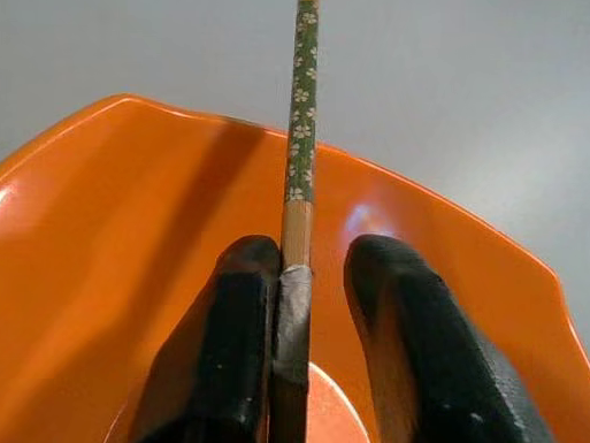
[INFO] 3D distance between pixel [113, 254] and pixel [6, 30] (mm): 125
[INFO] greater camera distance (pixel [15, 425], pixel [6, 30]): pixel [6, 30]
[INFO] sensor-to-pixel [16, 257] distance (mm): 103
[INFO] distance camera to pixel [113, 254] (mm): 123
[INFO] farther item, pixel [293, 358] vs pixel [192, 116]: pixel [192, 116]
